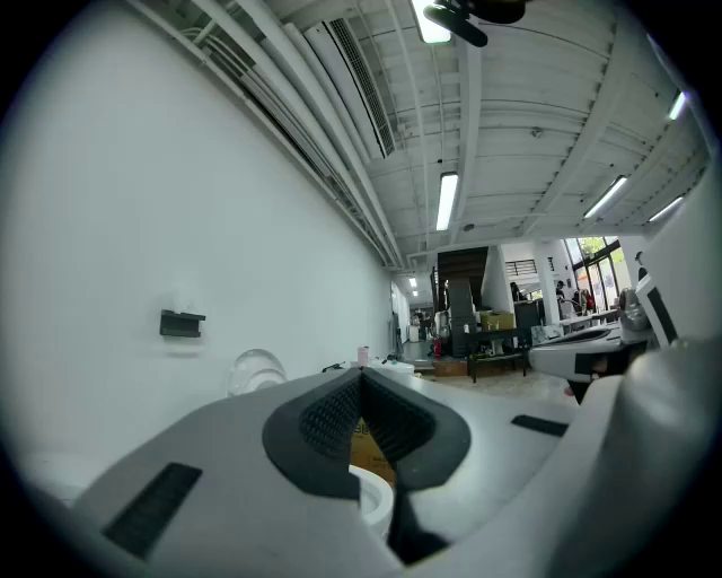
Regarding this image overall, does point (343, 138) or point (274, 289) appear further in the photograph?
point (343, 138)

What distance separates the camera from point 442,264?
12.598 feet

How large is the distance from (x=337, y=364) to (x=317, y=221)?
1444 mm

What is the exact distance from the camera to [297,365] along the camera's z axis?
1.119 metres

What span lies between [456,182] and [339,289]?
1781mm

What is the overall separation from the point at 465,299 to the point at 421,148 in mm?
2967

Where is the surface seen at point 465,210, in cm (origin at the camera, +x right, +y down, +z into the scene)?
(180.5, -129.6, 248.4)

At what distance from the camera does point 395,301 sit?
15.704 ft

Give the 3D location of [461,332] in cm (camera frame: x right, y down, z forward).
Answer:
(206.6, 92.9, 306.2)

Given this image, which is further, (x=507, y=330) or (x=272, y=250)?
(x=507, y=330)

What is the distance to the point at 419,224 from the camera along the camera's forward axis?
2.959 m

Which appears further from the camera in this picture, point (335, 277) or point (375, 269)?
point (375, 269)

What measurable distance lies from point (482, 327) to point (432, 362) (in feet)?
4.157

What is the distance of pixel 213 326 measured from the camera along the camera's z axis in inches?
25.08

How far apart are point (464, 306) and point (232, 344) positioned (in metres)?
3.766

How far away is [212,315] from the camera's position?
64.2 cm

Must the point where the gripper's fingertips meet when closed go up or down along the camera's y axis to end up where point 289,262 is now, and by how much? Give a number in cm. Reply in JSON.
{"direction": "up", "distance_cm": 23.0}

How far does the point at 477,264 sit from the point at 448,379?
2658 millimetres

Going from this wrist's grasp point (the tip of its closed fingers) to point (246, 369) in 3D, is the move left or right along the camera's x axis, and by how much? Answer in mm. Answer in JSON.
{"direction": "left", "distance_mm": 484}

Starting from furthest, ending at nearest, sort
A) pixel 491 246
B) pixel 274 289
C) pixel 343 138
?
pixel 491 246 → pixel 343 138 → pixel 274 289

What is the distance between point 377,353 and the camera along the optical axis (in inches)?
115.52

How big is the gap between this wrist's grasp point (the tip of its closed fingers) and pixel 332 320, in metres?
1.601

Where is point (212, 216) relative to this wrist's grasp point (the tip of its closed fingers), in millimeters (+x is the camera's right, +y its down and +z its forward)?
(-746, -408, 552)

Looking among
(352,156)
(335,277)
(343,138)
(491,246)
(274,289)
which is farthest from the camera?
(491,246)

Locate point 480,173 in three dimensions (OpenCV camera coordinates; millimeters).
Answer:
(1599, -1504, 1726)

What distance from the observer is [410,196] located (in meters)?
2.318

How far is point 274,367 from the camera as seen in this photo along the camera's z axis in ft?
2.431
